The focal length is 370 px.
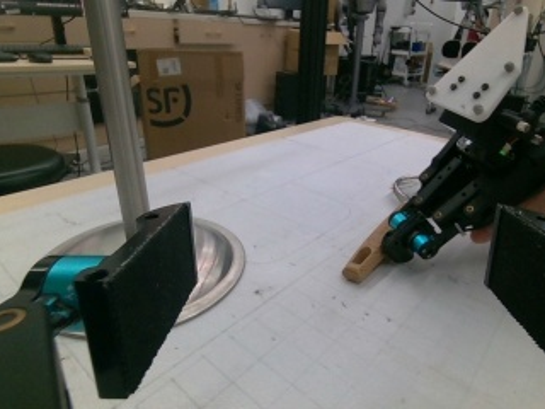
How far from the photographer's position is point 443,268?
11.27 inches

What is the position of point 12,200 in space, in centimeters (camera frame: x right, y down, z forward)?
(-25.5, -0.4, 38.7)

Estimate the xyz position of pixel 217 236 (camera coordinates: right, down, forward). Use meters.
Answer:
(-0.046, 0.027, 0.320)

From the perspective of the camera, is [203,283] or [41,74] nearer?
[203,283]

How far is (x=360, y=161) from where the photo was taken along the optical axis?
526 millimetres

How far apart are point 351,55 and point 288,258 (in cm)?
358.6

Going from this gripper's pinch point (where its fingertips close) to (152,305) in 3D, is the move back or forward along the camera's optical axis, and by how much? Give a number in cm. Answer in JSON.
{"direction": "back", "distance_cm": 3.5}

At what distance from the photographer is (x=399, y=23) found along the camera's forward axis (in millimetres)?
4232

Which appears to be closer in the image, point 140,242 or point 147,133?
point 140,242

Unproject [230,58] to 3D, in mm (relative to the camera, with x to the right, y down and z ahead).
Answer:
(-216, -769, 1976)

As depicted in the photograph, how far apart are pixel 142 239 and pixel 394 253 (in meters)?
0.239

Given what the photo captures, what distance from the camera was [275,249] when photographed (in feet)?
1.015

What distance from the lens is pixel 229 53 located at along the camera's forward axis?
1.967 m

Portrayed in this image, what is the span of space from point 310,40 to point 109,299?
64.47 inches

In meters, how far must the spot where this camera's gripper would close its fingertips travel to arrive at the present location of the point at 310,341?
0.129

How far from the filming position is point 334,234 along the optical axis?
335 millimetres

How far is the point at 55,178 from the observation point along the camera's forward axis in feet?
3.511

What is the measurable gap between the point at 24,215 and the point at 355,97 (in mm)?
3415

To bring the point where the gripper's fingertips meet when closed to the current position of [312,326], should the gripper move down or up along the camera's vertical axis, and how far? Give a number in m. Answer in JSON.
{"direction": "down", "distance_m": 0.069}

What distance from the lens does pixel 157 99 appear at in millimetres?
1913

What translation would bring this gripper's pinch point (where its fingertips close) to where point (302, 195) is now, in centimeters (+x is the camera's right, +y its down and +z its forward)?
(1.4, -1.8, 30.0)

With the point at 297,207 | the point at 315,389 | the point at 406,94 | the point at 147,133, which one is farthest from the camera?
the point at 406,94

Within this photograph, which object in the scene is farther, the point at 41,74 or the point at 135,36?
the point at 135,36

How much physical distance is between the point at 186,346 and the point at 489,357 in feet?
0.578

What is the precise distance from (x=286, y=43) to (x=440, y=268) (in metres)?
3.539

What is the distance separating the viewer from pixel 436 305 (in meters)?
0.246

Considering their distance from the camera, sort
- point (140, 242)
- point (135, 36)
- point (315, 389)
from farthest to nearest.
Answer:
point (135, 36)
point (315, 389)
point (140, 242)
